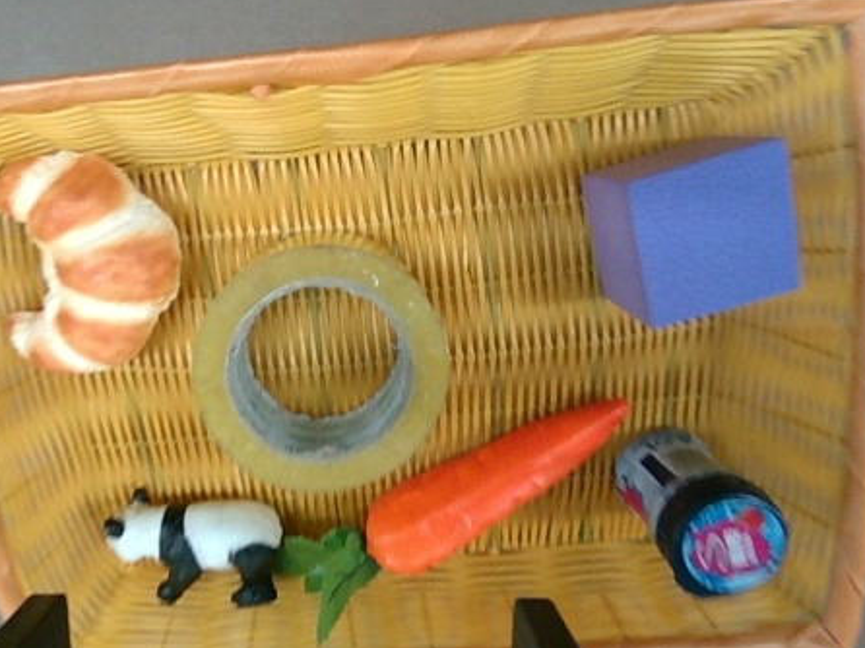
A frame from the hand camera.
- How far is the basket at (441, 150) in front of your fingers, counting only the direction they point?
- Counting only the direction the gripper points, the basket at (441, 150) is ahead of the jaw tips by 19.4 centimeters.
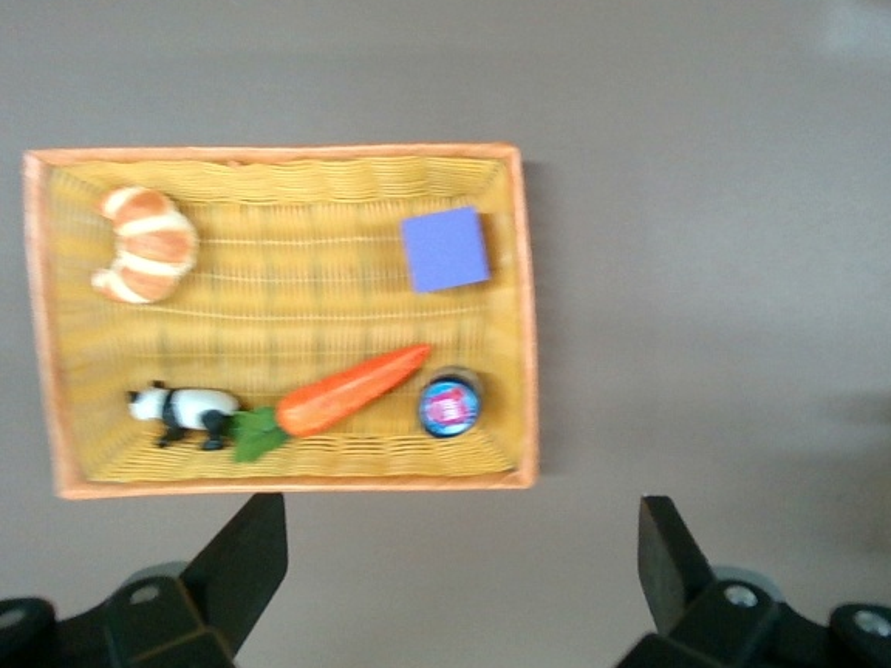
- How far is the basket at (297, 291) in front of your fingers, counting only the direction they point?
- Counting only the direction the gripper points, the basket at (297, 291) is ahead of the jaw tips by 38.3 centimeters.
